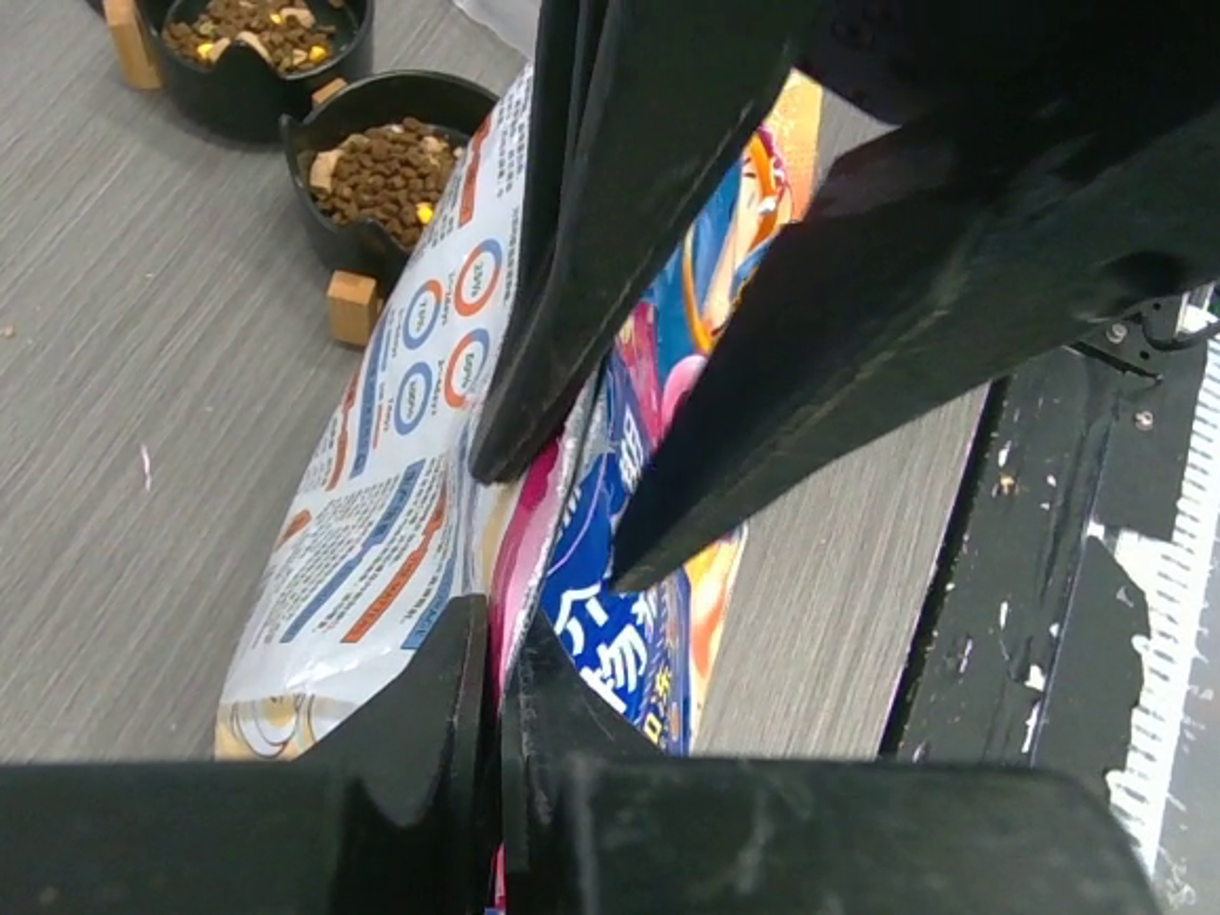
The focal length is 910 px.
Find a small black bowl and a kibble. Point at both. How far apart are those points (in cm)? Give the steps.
Small black bowl: pixel (234, 95), depth ≈ 49.8 cm
Kibble: pixel (378, 180), depth ≈ 47.7 cm
Difference across the image ≈ 9.8 cm
Depth difference = 49.8 - 47.7 = 2.1 cm
Straight-line distance = sqrt(difference across the image^2 + depth difference^2) = sqrt(9.8^2 + 2.1^2) = 10.0 cm
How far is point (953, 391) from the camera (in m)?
0.106
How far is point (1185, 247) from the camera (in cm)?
8.5
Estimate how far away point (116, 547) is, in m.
0.427
